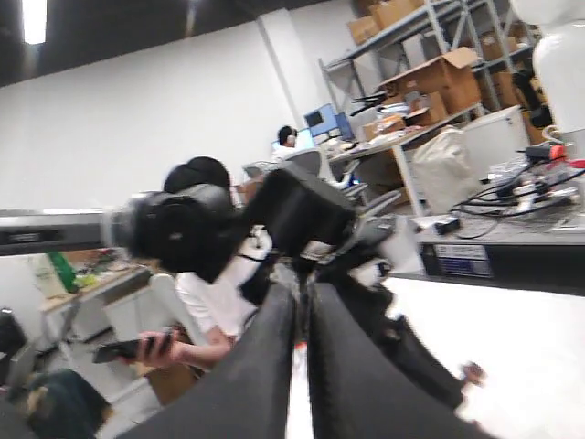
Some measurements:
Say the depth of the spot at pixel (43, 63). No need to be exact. around 408 cm
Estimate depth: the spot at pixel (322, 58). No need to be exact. around 540 cm
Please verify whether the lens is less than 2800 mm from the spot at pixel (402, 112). no
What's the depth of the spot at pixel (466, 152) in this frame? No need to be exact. around 341 cm
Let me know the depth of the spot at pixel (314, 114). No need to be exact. around 508 cm
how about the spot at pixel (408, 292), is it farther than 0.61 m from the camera yes
